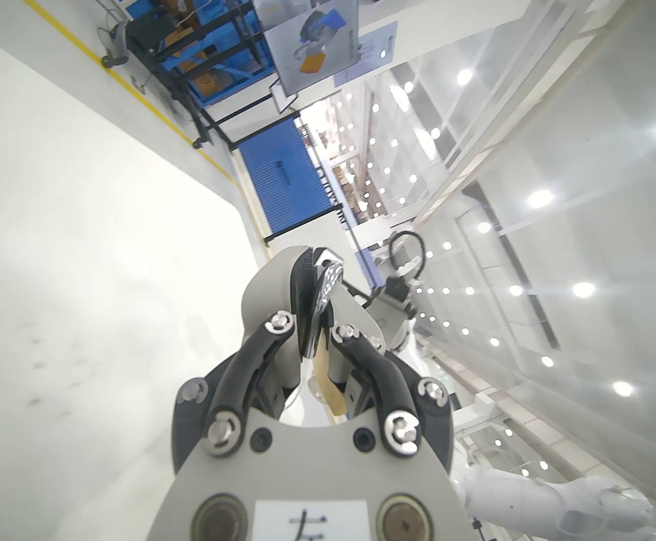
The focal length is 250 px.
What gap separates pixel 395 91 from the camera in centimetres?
656.6

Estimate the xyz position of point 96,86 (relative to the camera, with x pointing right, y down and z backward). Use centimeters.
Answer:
(-130.1, -107.0, -129.7)

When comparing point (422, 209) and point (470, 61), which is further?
point (422, 209)

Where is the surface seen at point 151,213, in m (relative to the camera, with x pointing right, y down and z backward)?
(-0.235, -0.080, -0.337)

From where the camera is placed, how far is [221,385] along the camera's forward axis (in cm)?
6.8

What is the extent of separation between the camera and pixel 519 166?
589.2 cm

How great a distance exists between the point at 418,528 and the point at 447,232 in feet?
29.241

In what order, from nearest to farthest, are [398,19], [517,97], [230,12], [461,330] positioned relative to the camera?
[230,12] < [398,19] < [517,97] < [461,330]

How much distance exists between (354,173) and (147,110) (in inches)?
290.61

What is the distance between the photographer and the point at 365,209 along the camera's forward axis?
27.563 feet

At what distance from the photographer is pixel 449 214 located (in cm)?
760.2

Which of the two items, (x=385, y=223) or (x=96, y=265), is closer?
(x=96, y=265)

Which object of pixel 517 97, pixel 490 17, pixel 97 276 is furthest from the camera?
pixel 517 97

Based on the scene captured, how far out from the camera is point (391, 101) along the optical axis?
6.779 meters

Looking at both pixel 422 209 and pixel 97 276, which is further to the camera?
pixel 422 209

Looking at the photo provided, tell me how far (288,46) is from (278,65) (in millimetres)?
172

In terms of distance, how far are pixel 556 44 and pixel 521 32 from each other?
2.414 ft

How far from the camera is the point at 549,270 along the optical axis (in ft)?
19.144

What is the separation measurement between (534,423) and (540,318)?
9.791ft

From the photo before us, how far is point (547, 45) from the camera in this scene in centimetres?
397.8

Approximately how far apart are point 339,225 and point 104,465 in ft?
10.088

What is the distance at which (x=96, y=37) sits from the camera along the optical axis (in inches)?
55.12

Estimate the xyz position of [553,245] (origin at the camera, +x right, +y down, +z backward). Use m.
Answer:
(5.696, -0.607, -5.643)
